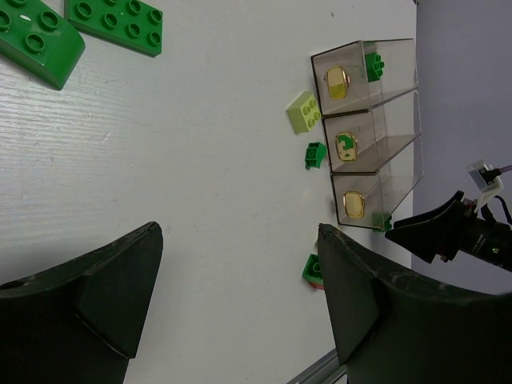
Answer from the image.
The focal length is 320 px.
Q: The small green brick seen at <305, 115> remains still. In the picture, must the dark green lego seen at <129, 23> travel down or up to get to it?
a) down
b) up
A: a
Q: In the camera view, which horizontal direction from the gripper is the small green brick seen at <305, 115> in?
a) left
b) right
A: b
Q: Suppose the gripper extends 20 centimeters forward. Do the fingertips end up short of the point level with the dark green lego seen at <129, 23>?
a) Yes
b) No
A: b
